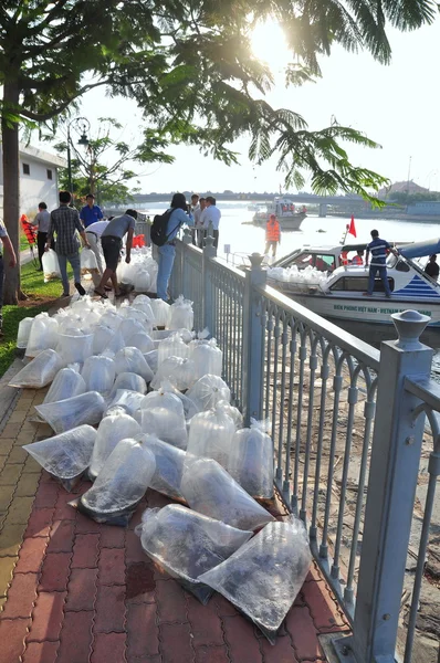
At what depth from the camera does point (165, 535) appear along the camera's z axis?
2.50 meters

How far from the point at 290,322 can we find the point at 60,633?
5.73ft

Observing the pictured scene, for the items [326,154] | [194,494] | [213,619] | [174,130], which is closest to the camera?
[213,619]

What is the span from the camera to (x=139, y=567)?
2479 millimetres

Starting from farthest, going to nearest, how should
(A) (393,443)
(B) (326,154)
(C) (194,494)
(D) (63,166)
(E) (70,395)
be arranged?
(D) (63,166) → (E) (70,395) → (B) (326,154) → (C) (194,494) → (A) (393,443)

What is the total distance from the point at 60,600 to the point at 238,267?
2.79 metres

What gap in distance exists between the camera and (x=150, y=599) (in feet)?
7.45

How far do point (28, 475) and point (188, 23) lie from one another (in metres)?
3.94

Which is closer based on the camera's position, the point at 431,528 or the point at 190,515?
the point at 190,515

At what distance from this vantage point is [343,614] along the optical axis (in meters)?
2.20

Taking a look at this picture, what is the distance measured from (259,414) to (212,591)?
4.93 ft

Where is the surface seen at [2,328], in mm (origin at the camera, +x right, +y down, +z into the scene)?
(-2952, -38, 6918)

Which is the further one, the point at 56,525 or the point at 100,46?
the point at 100,46

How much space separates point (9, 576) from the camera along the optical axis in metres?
2.42

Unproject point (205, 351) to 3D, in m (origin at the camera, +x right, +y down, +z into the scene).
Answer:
(-0.13, 0.18, 4.48)

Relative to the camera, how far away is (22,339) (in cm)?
574

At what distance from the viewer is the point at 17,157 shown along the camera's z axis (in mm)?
7973

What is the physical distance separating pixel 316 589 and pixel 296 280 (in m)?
12.7

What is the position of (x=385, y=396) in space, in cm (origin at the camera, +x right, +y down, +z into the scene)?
(53, 21, 164)

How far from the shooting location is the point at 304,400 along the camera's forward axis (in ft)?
17.0

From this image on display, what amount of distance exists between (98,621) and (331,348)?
1513 mm

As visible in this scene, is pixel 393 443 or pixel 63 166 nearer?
pixel 393 443

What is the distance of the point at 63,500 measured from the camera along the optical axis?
9.99 feet
